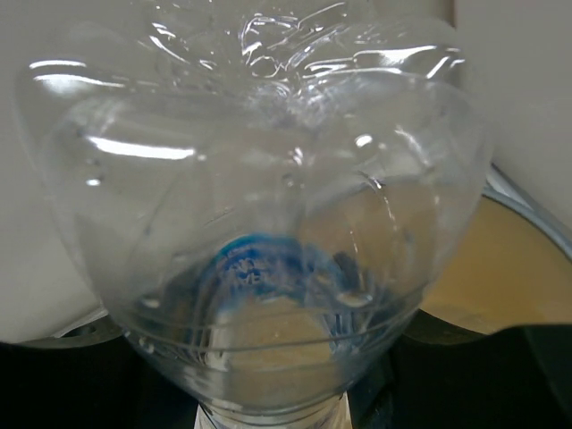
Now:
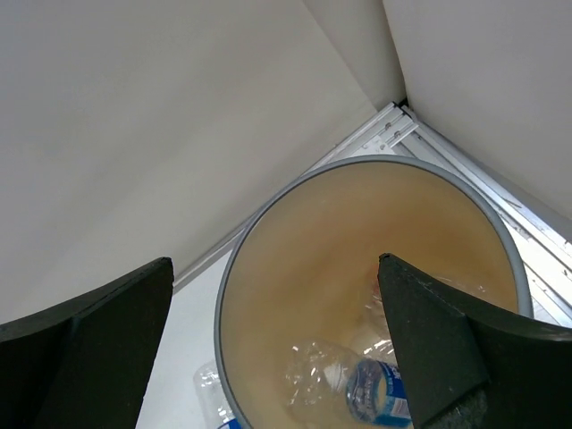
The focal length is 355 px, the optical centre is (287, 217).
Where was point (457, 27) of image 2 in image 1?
[546, 42]
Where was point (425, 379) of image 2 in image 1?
on the gripper
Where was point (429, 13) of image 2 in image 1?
[512, 23]
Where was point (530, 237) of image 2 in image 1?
out of view
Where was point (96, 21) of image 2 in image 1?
out of view
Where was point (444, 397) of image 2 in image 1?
on the gripper
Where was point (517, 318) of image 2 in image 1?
on the gripper
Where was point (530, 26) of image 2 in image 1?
out of view
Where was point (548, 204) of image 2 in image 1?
out of view
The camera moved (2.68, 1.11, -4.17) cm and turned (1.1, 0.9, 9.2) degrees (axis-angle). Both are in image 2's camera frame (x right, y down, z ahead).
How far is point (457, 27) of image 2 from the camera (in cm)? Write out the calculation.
Same point in image 1: (546, 42)
Lens distortion: small
Without the rotation = (546, 42) rotated by (-1.1, -0.9, -9.2) degrees = (505, 14)
Shift in x = 505 - 457 = 48 px
Pixels from centre = 505 - 287 = 218 px
Depth = (focal length × move right - pixels from centre × move ahead) / shift = (355 × 2.68 - 218 × (-4.17)) / 48 = (951.4 - (-909.06)) / 48 = 1860.46 / 48 = 38.8 cm
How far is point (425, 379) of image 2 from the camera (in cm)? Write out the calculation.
Same point in image 1: it moves with the camera, so can't triangulate
Depth ≈ 9.9 cm
